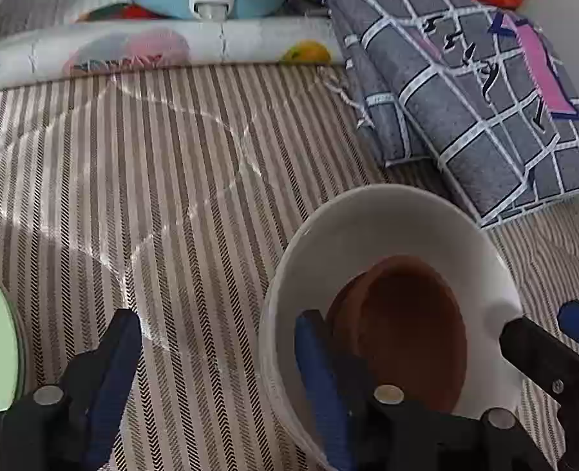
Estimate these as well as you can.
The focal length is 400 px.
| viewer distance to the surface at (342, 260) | 16.4 centimetres |
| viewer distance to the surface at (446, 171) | 21.6 centimetres |
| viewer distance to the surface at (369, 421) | 7.8 centimetres |
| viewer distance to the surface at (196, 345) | 17.0 centimetres |
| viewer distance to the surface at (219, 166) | 21.5 centimetres |
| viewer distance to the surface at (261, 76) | 25.5 centimetres |
